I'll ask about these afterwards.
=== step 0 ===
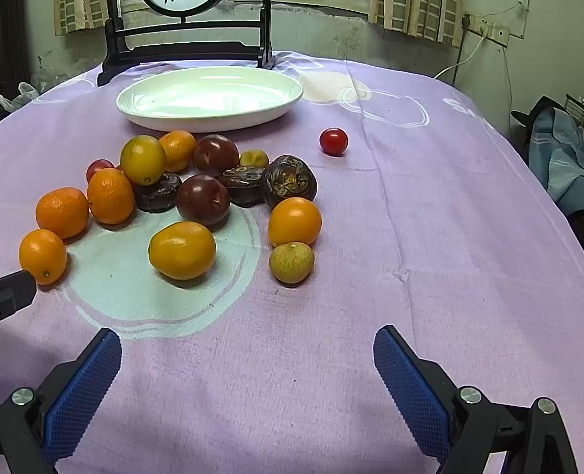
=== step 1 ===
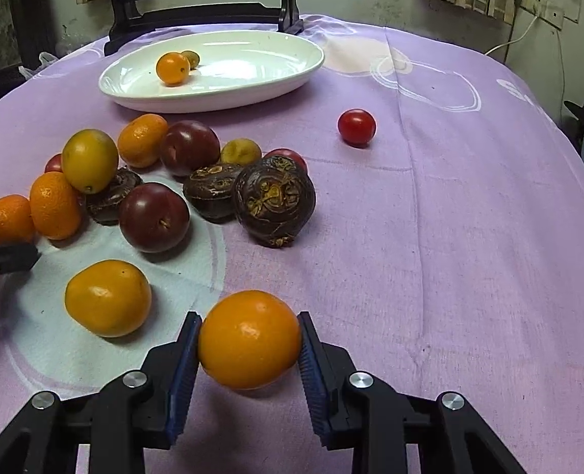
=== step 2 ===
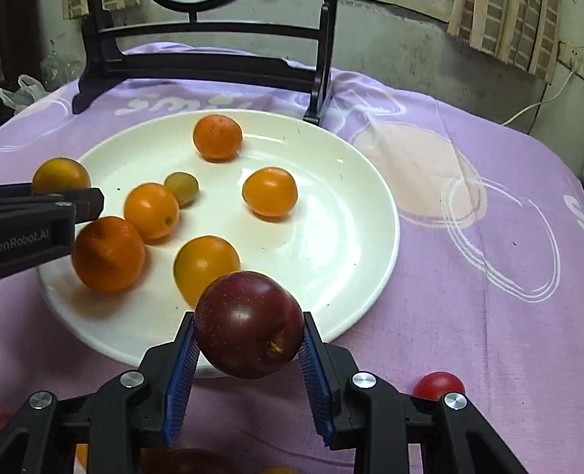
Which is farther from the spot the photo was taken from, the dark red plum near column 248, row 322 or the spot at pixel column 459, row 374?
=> spot at pixel column 459, row 374
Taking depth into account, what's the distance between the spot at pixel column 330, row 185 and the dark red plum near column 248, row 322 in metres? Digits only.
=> 0.181
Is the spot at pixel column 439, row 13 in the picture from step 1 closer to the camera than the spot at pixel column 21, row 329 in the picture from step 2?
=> Nope
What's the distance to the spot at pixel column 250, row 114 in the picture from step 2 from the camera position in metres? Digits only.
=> 0.290
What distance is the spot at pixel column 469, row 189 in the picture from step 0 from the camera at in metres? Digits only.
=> 0.306
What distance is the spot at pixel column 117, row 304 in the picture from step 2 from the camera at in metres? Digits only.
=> 0.163
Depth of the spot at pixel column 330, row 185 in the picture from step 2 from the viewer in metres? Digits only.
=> 0.255
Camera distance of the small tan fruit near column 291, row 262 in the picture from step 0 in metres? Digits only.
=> 0.187
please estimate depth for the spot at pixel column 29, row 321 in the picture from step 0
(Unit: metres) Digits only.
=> 0.146
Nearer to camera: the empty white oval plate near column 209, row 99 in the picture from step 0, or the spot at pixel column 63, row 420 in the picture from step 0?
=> spot at pixel column 63, row 420 in the picture from step 0
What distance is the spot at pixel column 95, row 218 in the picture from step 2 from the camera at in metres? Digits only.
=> 0.151
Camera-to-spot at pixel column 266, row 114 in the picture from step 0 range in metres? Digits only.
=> 0.329
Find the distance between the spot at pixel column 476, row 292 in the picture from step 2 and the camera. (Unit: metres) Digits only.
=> 0.202
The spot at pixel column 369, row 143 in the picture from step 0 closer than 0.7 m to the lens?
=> Yep
